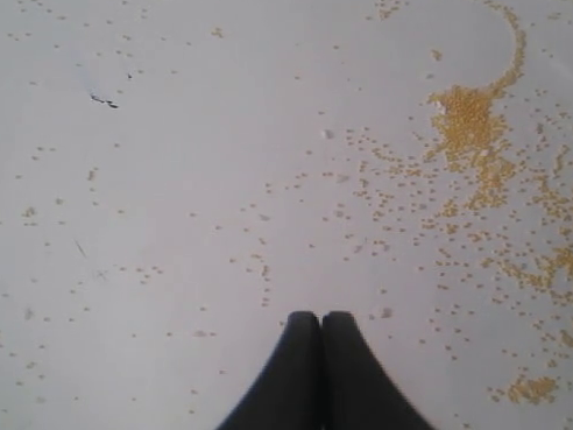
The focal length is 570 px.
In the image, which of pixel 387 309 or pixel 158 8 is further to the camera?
pixel 158 8

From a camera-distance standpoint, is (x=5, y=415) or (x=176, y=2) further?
(x=176, y=2)

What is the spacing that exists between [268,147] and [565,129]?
0.134m

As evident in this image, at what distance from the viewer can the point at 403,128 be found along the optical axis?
0.258 meters

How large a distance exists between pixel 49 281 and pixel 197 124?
0.096 metres

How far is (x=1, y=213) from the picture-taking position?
268 millimetres

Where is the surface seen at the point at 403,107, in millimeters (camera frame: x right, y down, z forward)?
(54, -49, 260)

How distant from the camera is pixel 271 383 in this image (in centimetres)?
8.8

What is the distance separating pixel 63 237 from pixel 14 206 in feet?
0.088

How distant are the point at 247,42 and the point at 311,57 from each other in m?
0.031

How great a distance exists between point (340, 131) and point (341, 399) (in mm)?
189

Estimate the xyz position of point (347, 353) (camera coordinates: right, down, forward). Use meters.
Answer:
(0.010, 0.023, 0.096)

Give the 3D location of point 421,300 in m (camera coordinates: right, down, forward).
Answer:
(0.058, 0.037, 0.247)

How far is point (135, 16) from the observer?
277mm

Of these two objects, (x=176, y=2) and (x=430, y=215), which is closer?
(x=430, y=215)

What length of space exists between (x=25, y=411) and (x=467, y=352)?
0.625 feet

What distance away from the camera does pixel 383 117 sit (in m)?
0.260

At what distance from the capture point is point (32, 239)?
0.265 meters

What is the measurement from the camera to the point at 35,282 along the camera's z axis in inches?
10.32

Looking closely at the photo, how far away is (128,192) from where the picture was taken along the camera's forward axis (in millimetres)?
264

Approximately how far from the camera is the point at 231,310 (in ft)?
0.832
